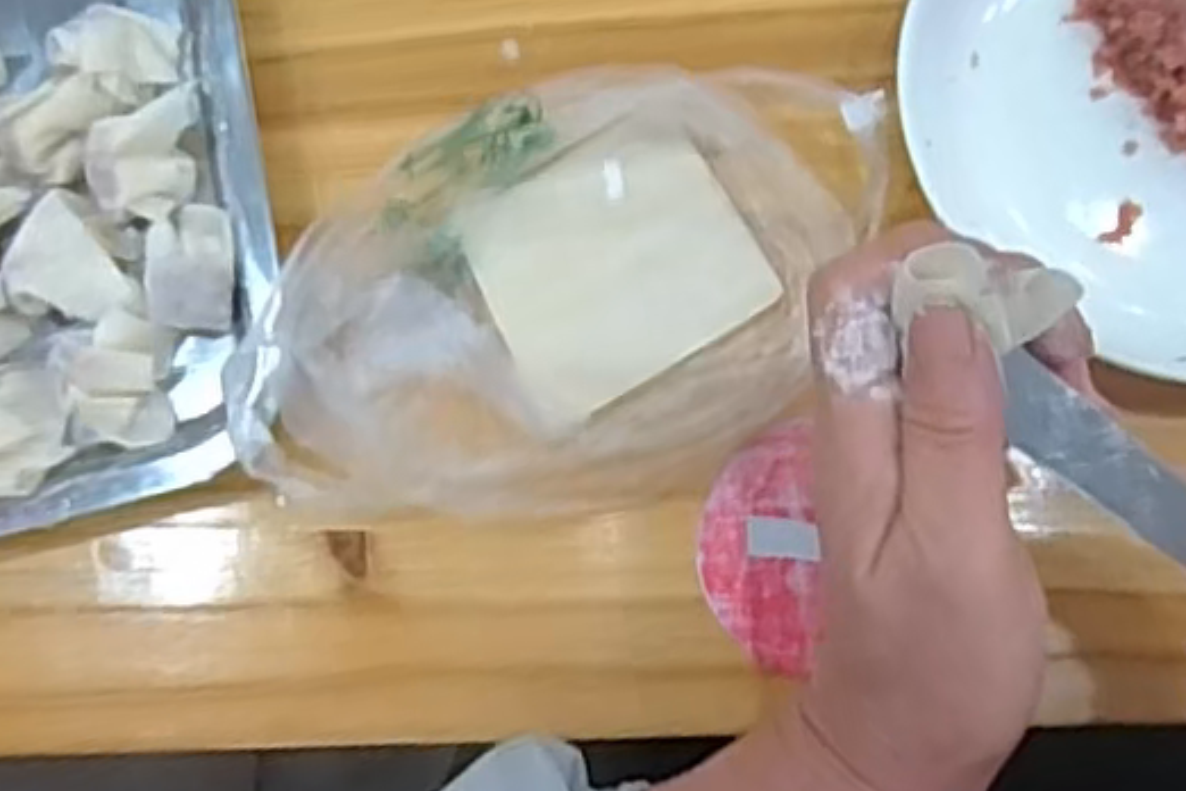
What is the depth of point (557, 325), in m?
0.378
